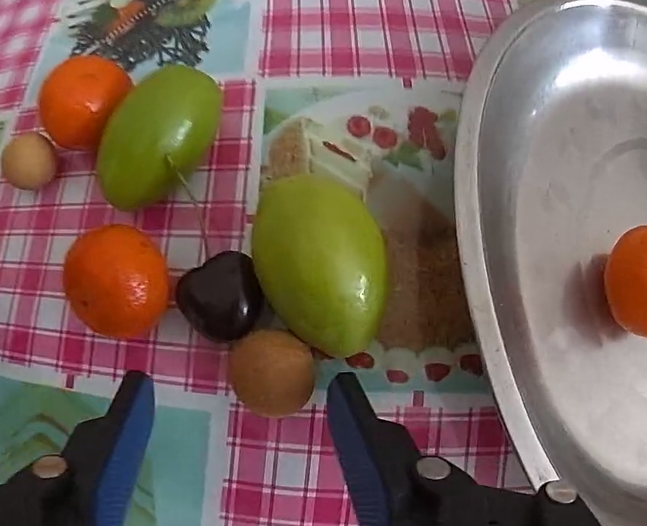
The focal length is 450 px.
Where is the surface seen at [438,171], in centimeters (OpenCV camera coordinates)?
(4.3, -3.3, 15.9)

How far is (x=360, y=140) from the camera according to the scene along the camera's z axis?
163 millimetres

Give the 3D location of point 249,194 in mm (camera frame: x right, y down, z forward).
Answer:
(-26, -25, 159)

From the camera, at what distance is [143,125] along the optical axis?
0.133 m

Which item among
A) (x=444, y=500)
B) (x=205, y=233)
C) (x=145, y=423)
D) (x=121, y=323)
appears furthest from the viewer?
(x=205, y=233)

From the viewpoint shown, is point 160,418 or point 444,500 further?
point 160,418

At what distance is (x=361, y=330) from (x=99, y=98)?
12.1 centimetres

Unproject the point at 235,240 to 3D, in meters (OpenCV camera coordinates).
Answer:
(-0.030, -0.008, 0.155)

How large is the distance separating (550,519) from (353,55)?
0.173 m

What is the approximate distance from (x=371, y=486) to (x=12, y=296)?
15.4 cm

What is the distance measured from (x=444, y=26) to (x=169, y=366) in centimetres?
18.2

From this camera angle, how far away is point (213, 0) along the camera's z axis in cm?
18.7

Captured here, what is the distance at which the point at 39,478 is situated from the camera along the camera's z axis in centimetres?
6.2

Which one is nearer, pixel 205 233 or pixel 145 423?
pixel 145 423

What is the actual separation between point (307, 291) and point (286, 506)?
0.071m

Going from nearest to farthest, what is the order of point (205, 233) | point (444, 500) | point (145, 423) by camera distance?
point (444, 500), point (145, 423), point (205, 233)

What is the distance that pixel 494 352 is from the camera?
110 mm

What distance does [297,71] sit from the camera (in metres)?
0.172

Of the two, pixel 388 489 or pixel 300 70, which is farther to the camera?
pixel 300 70

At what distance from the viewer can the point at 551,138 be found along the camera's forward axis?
0.526 feet

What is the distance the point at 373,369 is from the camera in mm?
141

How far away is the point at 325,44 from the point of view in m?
0.176

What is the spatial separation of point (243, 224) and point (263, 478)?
87mm
